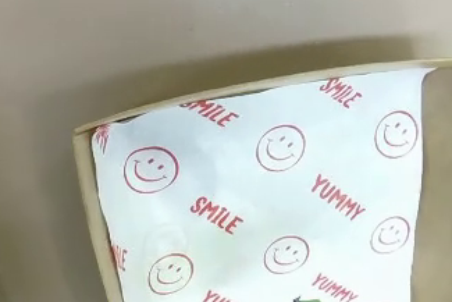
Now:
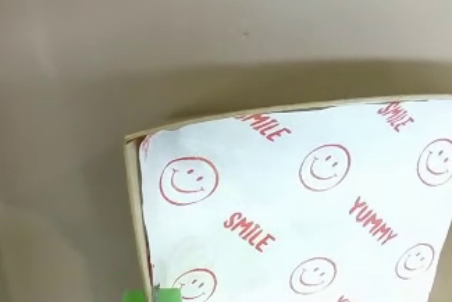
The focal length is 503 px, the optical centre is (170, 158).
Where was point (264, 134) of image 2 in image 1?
[214, 120]
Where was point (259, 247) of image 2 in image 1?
[229, 229]
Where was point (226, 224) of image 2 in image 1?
[192, 209]
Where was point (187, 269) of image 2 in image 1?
[161, 254]
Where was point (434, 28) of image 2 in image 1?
[370, 4]
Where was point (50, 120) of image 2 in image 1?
[22, 129]
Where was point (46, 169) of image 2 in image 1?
[24, 174]
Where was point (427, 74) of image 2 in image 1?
[370, 49]
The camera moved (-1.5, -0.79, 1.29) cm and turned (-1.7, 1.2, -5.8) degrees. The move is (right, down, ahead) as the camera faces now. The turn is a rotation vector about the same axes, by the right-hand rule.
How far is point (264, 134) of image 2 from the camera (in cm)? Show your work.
In image 1: (214, 120)
Lens distortion: small
Without the rotation = (214, 120) rotated by (1.7, -1.2, 5.8) degrees = (208, 109)
Shift in x = 208 - 264 = -56 px
Pixels from centre = 208 - 170 = 38 px
Depth = (focal length * move right - pixels from centre * move ahead) / shift = (503 * (-1.5) - 38 * 1.29) / (-56) = (-754.5 - 49.02) / (-56) = -803.52 / (-56) = 14.3 cm
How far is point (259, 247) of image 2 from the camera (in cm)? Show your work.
In image 1: (229, 229)
Lens distortion: small
Without the rotation = (229, 229) rotated by (1.7, -1.2, 5.8) degrees = (211, 219)
Shift in x = 211 - 259 = -48 px
Pixels from centre = 211 - 170 = 41 px
Depth = (focal length * move right - pixels from centre * move ahead) / shift = (503 * (-1.5) - 41 * 1.29) / (-48) = (-754.5 - 52.89) / (-48) = -807.39 / (-48) = 16.8 cm
